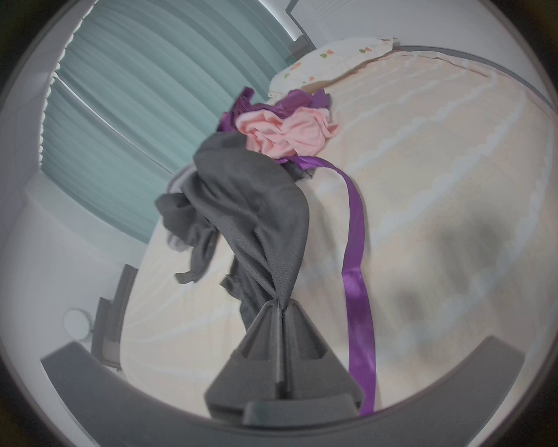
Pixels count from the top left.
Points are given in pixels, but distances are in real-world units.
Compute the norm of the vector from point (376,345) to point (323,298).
53mm
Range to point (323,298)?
110mm
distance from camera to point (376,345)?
70mm
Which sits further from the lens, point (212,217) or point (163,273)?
point (163,273)
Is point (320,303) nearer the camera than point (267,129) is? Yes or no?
yes
